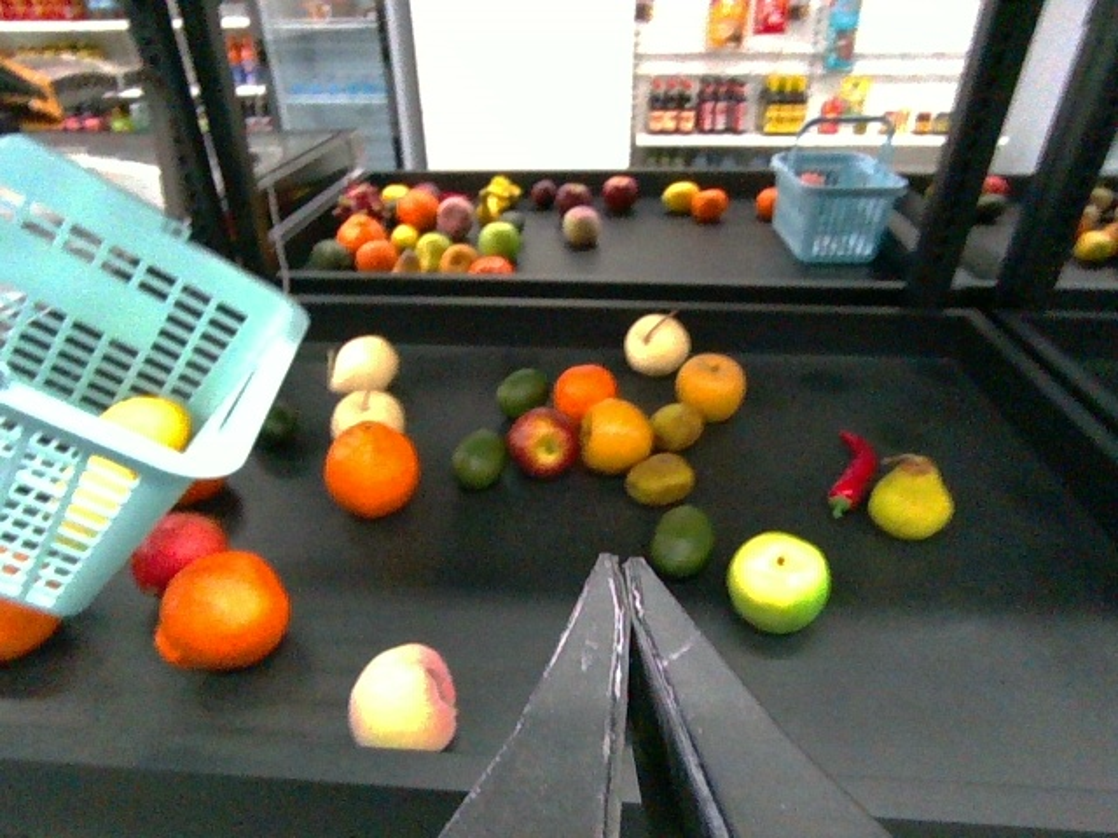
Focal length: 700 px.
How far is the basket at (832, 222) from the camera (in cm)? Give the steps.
Physical size: about 24.7 cm
Edges: (778, 190), (905, 190)
Apparent size = 905 - 778 = 127 px
Depth = focal length * physical size / apparent size = 700 * 24.7 / 127 = 136.1 cm
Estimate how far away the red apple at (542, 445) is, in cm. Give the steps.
Physical size: about 7.8 cm
Edges: (542, 407), (542, 477)
Apparent size = 477 - 407 = 70 px
Depth = focal length * physical size / apparent size = 700 * 7.8 / 70 = 78.0 cm
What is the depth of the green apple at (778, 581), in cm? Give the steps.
Physical size: about 8.7 cm
Edges: (778, 531), (778, 632)
Apparent size = 632 - 531 = 101 px
Depth = focal length * physical size / apparent size = 700 * 8.7 / 101 = 60.3 cm
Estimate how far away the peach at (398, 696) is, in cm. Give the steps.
Physical size: about 7.3 cm
Edges: (351, 696), (455, 696)
Apparent size = 455 - 351 = 104 px
Depth = focal length * physical size / apparent size = 700 * 7.3 / 104 = 49.1 cm
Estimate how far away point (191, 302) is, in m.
0.600
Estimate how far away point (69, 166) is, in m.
0.538
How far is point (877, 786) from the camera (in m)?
0.420
